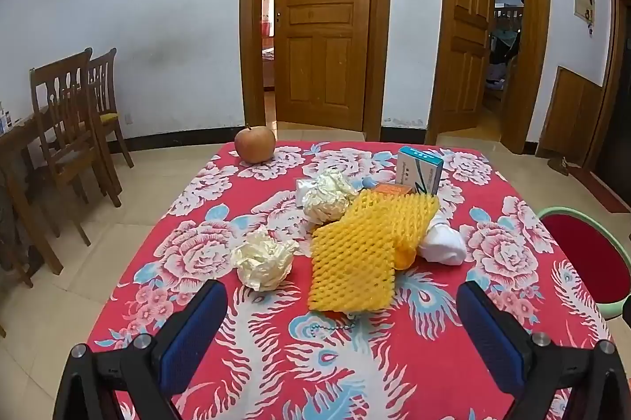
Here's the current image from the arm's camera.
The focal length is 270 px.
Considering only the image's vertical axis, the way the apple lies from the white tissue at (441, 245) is up.
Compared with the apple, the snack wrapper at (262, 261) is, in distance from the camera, closer.
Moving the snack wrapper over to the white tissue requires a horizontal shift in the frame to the right.
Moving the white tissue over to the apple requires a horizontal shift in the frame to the left.
